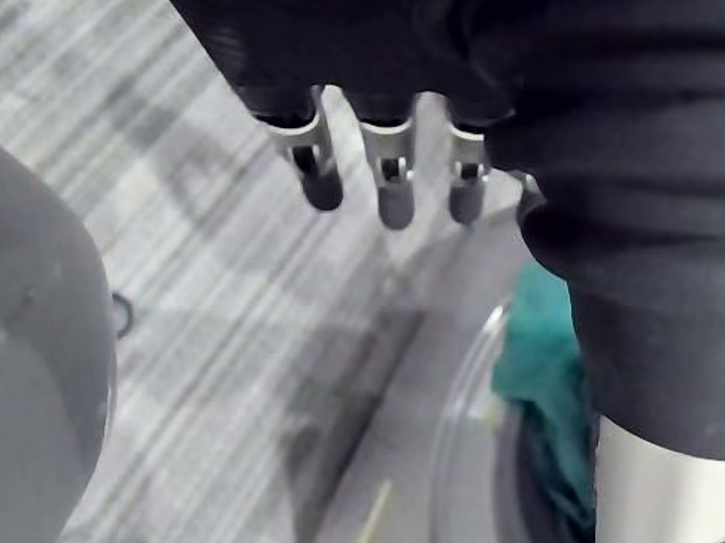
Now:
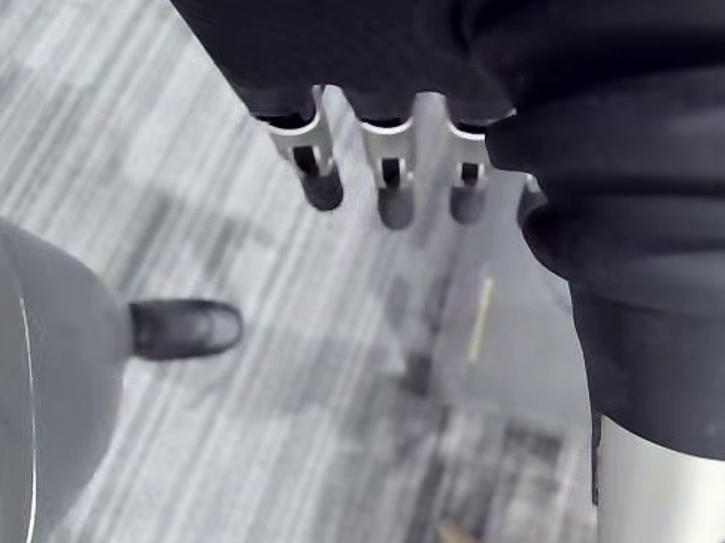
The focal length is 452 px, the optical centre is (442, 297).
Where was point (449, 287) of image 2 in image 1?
[359, 434]
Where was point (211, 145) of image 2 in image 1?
[138, 258]
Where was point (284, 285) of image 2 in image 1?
[182, 418]
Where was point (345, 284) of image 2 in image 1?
[250, 421]
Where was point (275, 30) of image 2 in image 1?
on the gripper
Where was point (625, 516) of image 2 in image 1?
on the gripper
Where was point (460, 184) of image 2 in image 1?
on the gripper
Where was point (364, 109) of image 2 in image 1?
on the gripper
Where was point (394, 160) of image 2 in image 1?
on the gripper
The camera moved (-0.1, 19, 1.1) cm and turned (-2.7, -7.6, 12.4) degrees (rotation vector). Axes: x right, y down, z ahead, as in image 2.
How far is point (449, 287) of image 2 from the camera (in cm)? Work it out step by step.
Same point in image 1: (359, 434)
Lens distortion: small
Corrected for the turn = (359, 434) rotated by (2.7, 7.6, -12.4) degrees = (448, 418)
Parallax in y = 418 - 287 = 131 px
Pixels from centre = 418 - 297 = 121 px
Depth = (focal length * move down - pixels from centre * move ahead) / parallax = (452 * 19 - 121 * 1.1) / 131 = (8588 - 133.1) / 131 = 8454.9 / 131 = 64.5 cm
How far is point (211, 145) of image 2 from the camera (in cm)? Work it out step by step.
Same point in image 1: (138, 258)
Lens distortion: small
Corrected for the turn = (138, 258) rotated by (2.7, 7.6, -12.4) degrees = (214, 296)
Parallax in y = 296 - 145 = 151 px
Pixels from centre = 296 - 297 = -1 px
Depth = (focal length * move down - pixels from centre * move ahead) / parallax = (452 * 19 - (-1) * 1.1) / 151 = (8588 - (-1.1)) / 151 = 8589.1 / 151 = 56.9 cm
